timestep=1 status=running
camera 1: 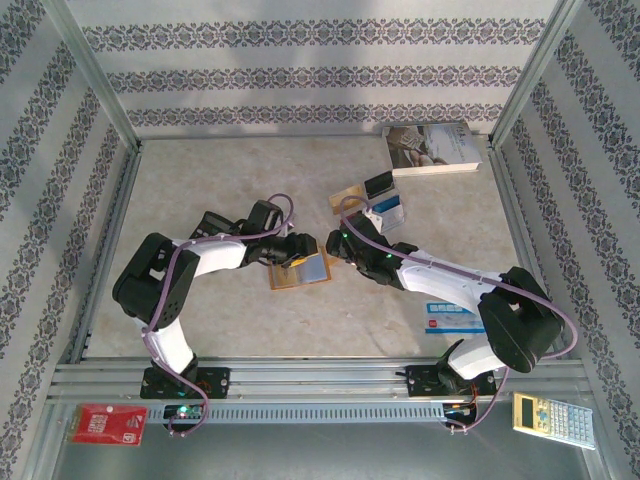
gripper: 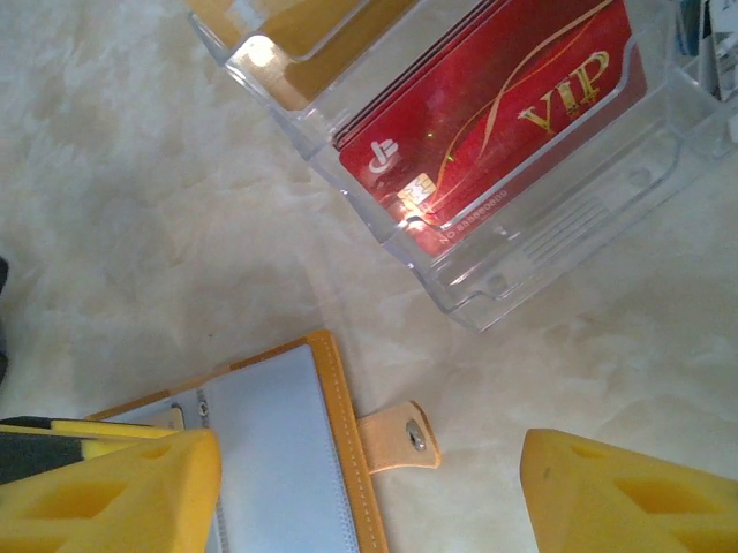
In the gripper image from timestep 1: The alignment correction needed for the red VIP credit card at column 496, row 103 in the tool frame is 1.4 inches right and 2.4 inches up.
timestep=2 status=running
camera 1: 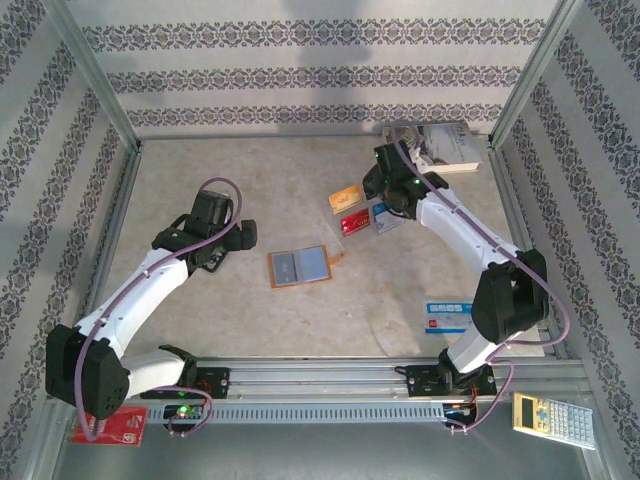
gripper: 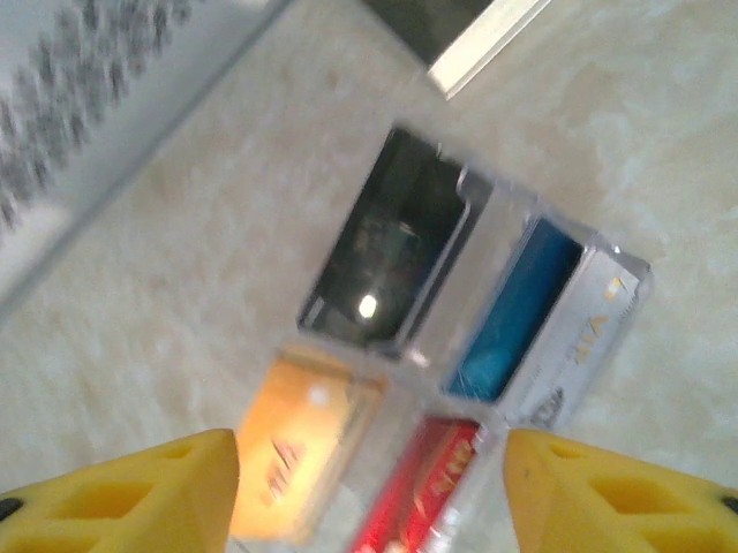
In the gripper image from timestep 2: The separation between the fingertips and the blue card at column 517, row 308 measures 4.9 inches.
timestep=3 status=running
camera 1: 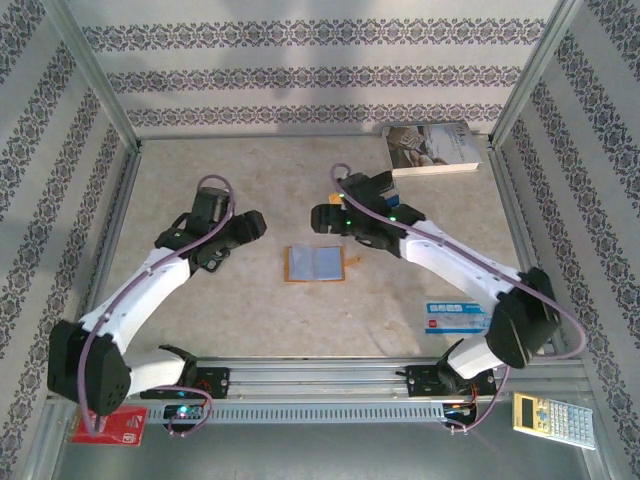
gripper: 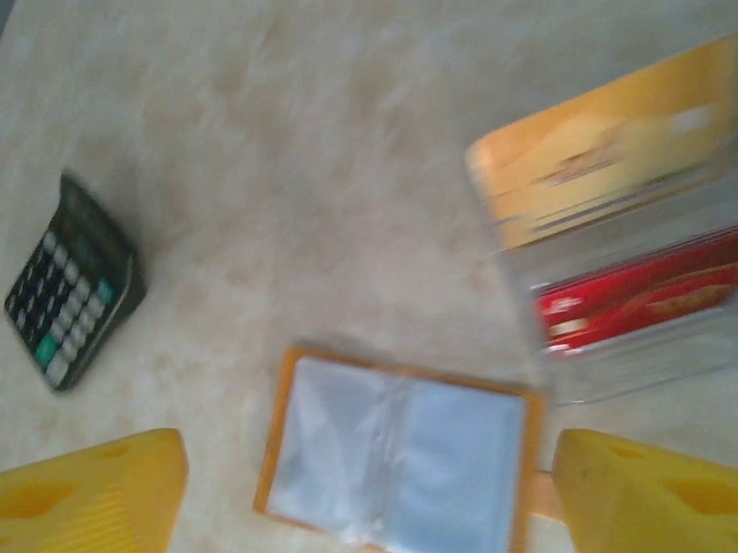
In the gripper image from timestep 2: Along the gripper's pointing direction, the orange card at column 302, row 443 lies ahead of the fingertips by 3.2 inches.
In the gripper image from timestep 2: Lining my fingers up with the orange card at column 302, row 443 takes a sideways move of 1.2 inches left.
